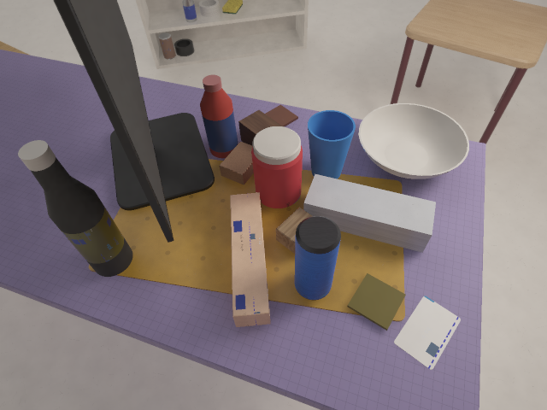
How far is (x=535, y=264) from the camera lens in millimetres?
1266

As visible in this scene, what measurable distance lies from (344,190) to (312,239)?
0.181m

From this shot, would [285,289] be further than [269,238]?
No

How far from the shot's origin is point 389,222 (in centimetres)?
54.9

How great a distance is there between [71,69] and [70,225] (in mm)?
631

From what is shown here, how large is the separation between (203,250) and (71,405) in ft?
2.654

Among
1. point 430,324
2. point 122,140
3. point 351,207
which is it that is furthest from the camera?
point 351,207

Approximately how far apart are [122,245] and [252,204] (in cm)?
20.0

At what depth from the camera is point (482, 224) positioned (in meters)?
0.602

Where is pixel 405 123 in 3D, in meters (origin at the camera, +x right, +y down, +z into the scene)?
(0.254, -0.157, 0.727)

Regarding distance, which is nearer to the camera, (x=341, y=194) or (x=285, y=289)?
(x=285, y=289)

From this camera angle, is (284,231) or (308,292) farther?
(284,231)

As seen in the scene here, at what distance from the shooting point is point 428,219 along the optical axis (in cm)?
55.1

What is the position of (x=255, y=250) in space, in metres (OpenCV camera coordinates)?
(-0.026, 0.065, 0.538)

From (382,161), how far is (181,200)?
36.6 cm

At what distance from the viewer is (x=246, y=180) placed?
66.8 cm

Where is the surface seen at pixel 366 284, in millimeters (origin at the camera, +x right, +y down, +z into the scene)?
(132, 113, 536)

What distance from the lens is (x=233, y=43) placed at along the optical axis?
2.177 metres

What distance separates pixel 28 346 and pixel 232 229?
0.990 meters

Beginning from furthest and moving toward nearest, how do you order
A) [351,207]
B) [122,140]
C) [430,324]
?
[351,207]
[430,324]
[122,140]

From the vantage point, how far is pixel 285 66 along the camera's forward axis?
204.5 cm

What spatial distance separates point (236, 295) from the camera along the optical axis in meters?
0.496

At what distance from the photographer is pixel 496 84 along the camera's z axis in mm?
1884
